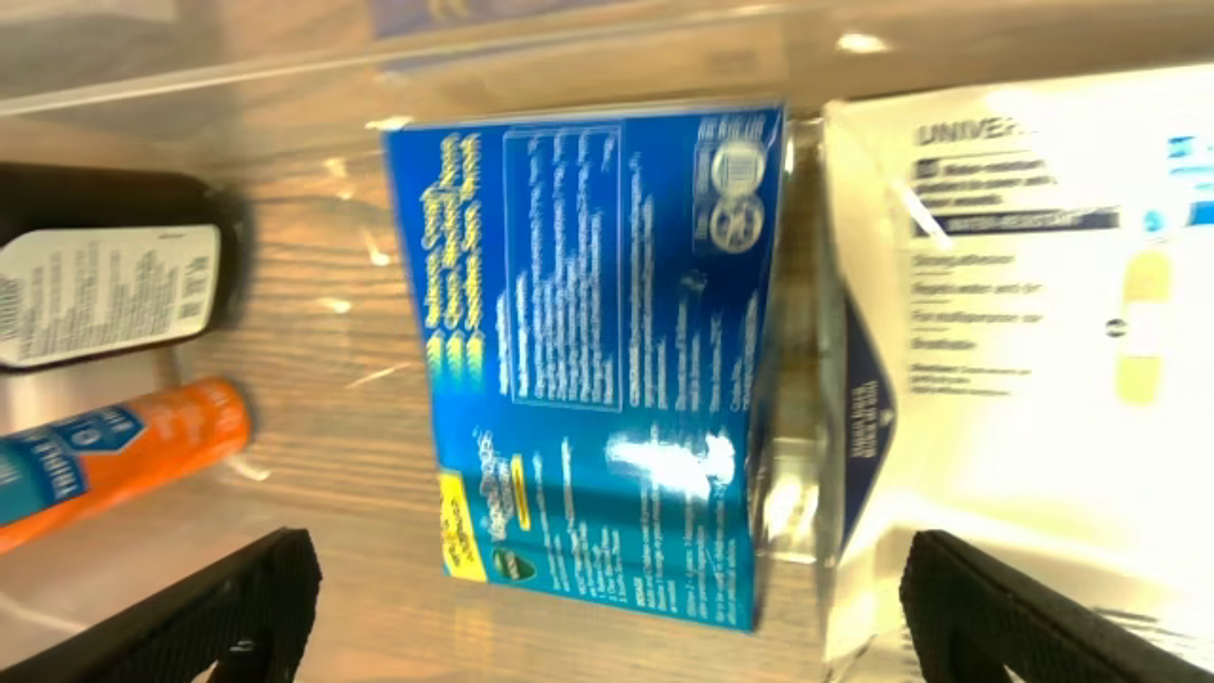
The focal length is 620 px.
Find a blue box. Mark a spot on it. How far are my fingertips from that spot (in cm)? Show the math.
Where the fingertips would meet: pixel (600, 564), depth ≈ 9.5 cm
Blue box: pixel (588, 219), depth ≈ 11.5 cm
Forward = object depth − fingertip depth = 11.5 − 9.5 = 2.0 cm
Right of the fingertips ≈ -0.2 cm
Down from the fingertips ≈ -5.7 cm
Total distance = √(forward² + right² + down²) = √(2.0² + (-0.2)² + (-5.7)²) = 6.0 cm
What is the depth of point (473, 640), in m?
0.201
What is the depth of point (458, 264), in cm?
12.6
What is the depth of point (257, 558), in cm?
8.1
